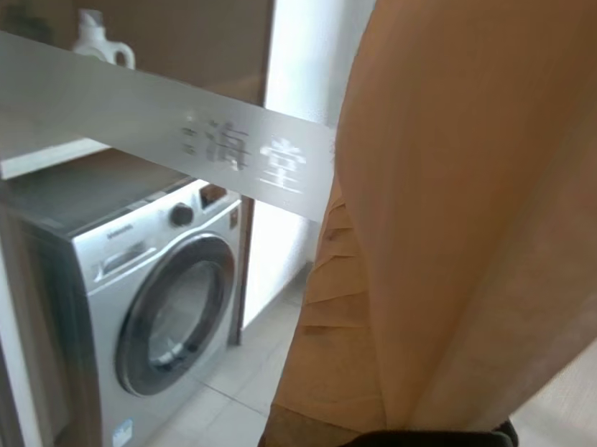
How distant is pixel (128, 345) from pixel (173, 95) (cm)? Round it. 88 centimetres
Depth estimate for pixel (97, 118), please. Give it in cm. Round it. 40 centimetres
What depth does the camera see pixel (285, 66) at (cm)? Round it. 127 centimetres
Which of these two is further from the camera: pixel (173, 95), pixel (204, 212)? Pixel (204, 212)
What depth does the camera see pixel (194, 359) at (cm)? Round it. 138 centimetres
